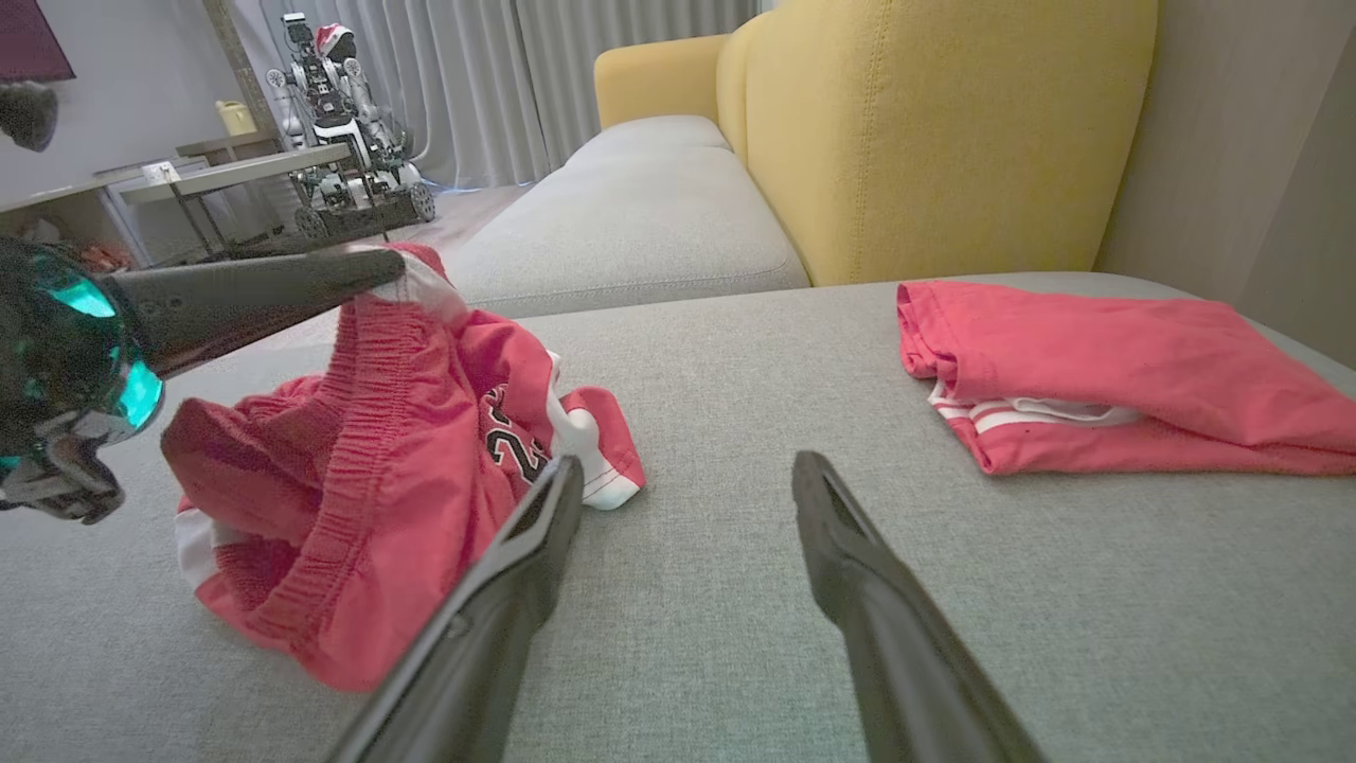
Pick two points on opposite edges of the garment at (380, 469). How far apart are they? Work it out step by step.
Actual size ≈ 18.3 cm
Edges: (202, 602), (543, 348)
Size in the image = sqrt((543 - 202)^2 + (602 - 348)^2) = 425 px
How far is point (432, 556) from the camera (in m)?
0.17
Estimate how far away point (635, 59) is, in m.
2.46
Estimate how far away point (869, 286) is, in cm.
46.9
